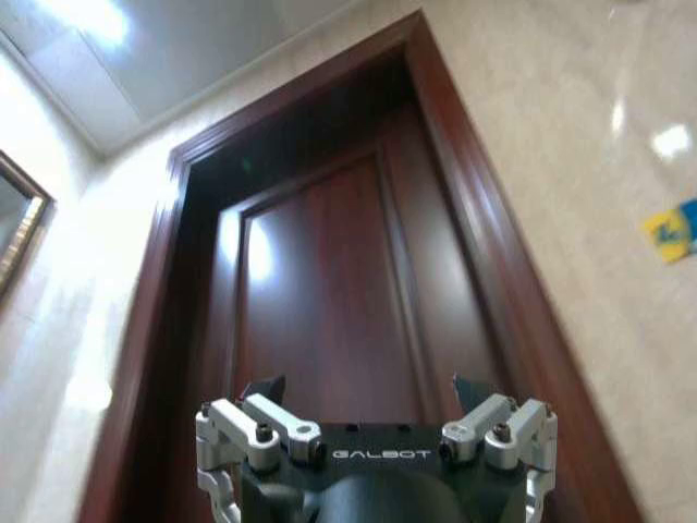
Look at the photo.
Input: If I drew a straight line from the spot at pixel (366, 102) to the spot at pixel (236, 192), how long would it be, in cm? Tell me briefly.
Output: 33 centimeters
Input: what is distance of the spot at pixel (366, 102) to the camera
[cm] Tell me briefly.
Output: Roughly 75 centimeters.
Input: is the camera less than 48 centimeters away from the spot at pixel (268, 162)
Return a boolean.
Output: false
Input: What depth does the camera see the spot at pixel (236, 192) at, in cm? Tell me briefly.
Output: Roughly 82 centimeters.
